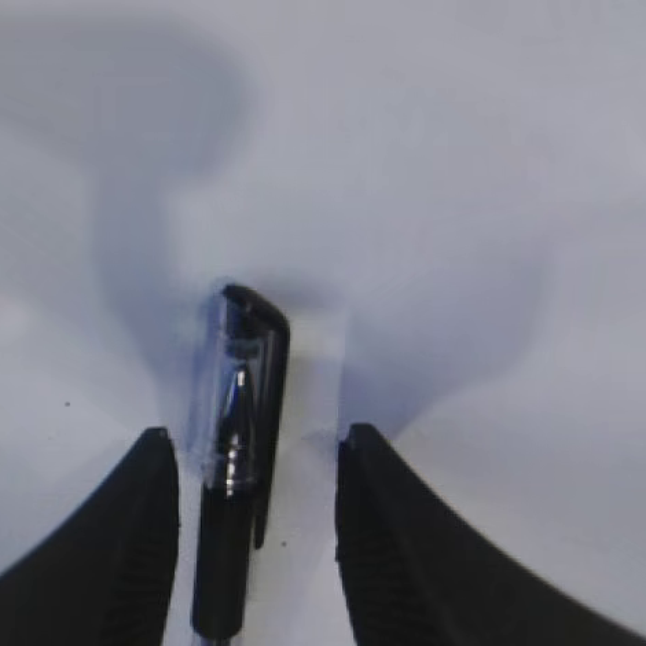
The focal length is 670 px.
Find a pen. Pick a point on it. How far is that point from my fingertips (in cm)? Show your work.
Where the fingertips would meet: at (253, 445), depth ≈ 12.1 cm
Pen: at (254, 330), depth ≈ 12.0 cm
Ahead = object depth - fingertip depth = 12.0 - 12.1 = -0.1 cm
Right of the fingertips ≈ 0.0 cm
Down from the fingertips ≈ -2.1 cm
Straight-line distance = √(ahead² + right² + down²) = √((-0.1)² + 0.0² + (-2.1)²) = 2.1 cm
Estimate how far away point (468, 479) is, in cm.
12.7
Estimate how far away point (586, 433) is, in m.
0.12
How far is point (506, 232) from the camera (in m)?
0.12
